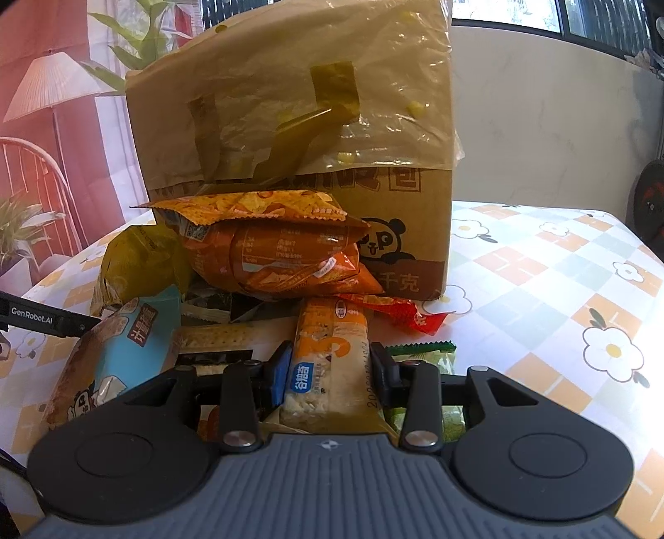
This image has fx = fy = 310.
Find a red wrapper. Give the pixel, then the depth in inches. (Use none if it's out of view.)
(399, 310), 7.5 inches

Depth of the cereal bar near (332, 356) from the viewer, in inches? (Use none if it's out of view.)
Around 4.8 inches.

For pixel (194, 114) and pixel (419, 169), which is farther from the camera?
That's pixel (194, 114).

